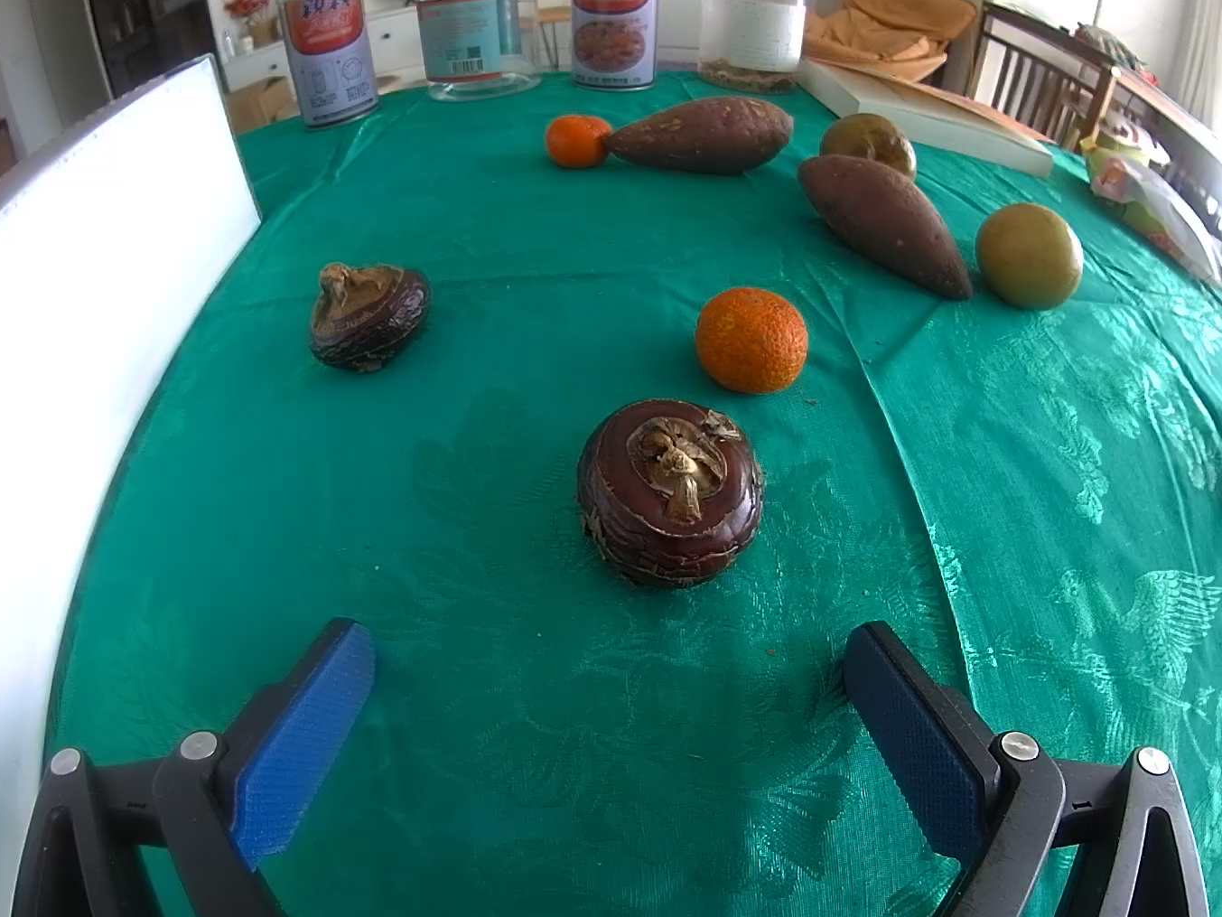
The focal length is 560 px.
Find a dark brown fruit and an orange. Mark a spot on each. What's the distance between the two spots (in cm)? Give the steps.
Dark brown fruit: pixel (672, 482), depth ≈ 11.2 cm
Orange: pixel (752, 343), depth ≈ 14.2 cm
Gap in the image plane ≈ 4.4 cm
Depth gap = 14.2 - 11.2 = 3.0 cm
Straight-line distance = √(gap in the image plane² + depth gap²) = √(4.4² + 3.0²) = 5.3 cm
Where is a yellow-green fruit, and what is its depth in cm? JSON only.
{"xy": [1029, 254], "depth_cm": 17.1}
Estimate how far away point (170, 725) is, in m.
0.096
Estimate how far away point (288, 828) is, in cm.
6.4
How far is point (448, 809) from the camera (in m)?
0.093
